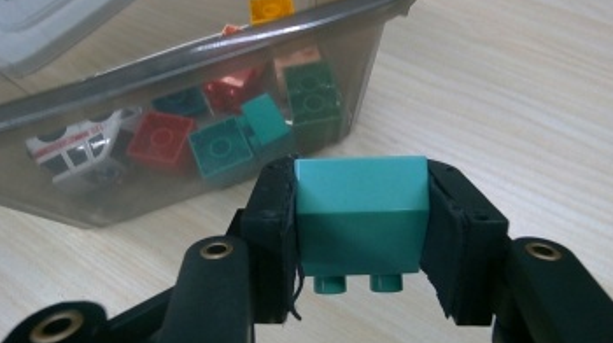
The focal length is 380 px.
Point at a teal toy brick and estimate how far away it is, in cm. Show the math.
Pixel: (363, 195)
Opposite edges: (361, 158), (364, 273)
Size in pixels = √((364 - 361)² + (273 - 158)²) = 115 px
Real size ≈ 2.8 cm
Distance = focal length · real size / size in pixels = 380 · 2.8 / 115 = 9.3 cm
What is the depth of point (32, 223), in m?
0.236
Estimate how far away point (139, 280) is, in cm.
21.9
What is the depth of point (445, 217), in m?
0.079
